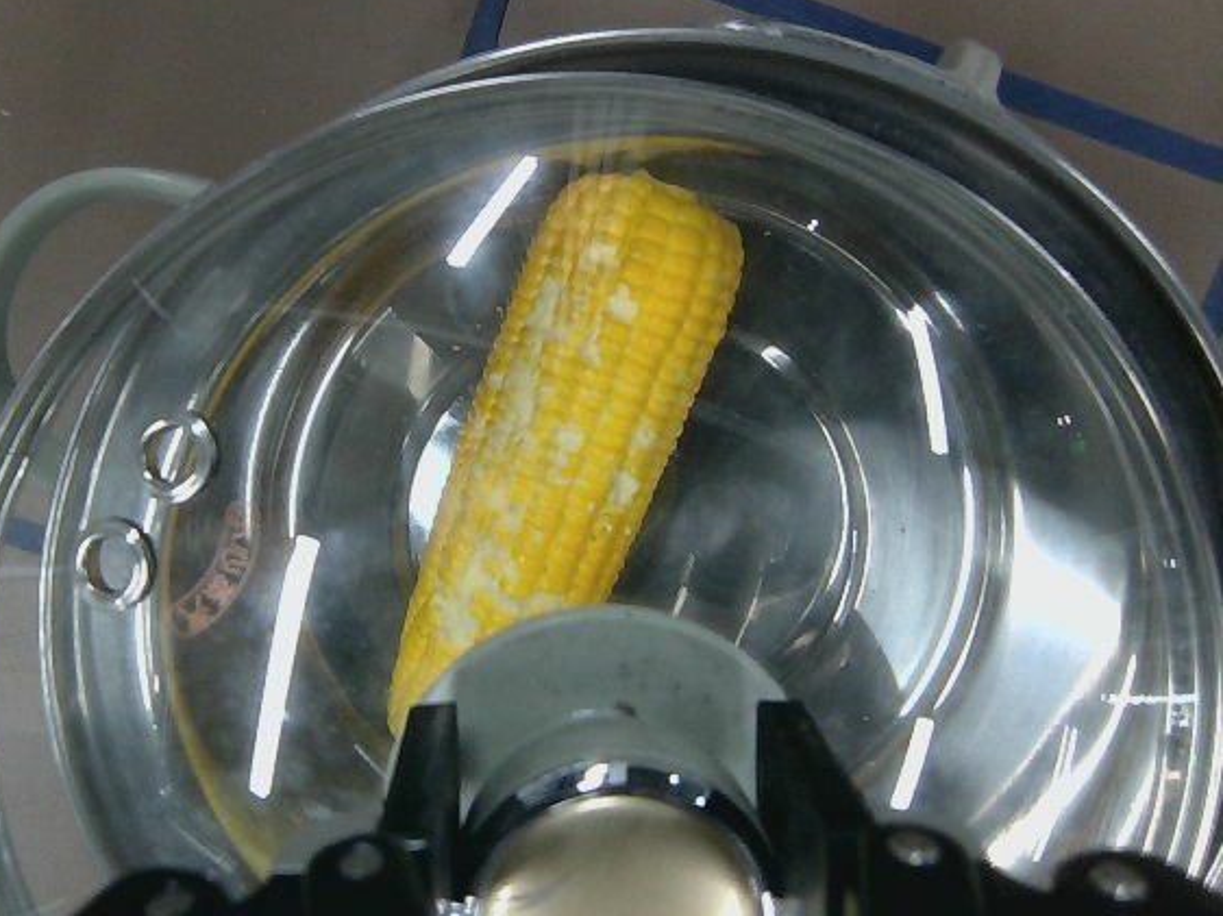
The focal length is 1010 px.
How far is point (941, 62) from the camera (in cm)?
30.0
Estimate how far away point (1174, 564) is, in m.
0.19
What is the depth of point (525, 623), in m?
0.16
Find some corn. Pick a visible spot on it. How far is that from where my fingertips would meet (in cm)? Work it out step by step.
Where the fingertips would meet: pixel (608, 764), depth: about 16.0 cm
Corn: pixel (621, 305), depth: about 22.1 cm
Ahead = object depth - fingertip depth = 22.1 - 16.0 = 6.1 cm
Right of the fingertips: about 0.7 cm
Down from the fingertips: about -7.8 cm
Total distance = sqrt(ahead^2 + right^2 + down^2) = sqrt(6.1^2 + 0.7^2 + (-7.8)^2) = 9.9 cm
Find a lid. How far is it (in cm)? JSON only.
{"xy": [925, 501], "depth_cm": 26.3}
